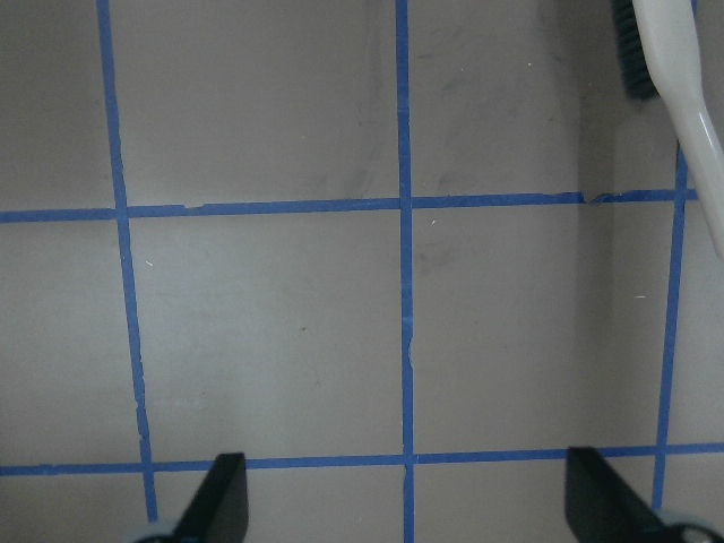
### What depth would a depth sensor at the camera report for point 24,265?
463 millimeters

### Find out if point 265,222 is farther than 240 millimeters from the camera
yes

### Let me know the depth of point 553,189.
455 millimeters

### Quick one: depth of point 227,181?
451 millimeters

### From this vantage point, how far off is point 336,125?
443 millimeters

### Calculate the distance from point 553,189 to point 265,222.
253 millimeters

